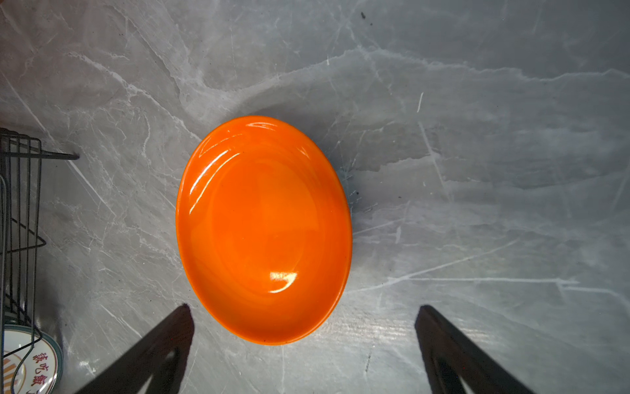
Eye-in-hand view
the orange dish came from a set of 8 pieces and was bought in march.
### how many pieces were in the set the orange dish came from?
8 pieces

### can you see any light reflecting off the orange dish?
yes, there are bright shiny highlights on its glossy surface.

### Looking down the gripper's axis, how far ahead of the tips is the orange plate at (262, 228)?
About 8.8 cm

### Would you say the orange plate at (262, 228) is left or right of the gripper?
Left

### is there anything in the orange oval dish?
no, it's empty.

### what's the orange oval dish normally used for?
serving or holding food

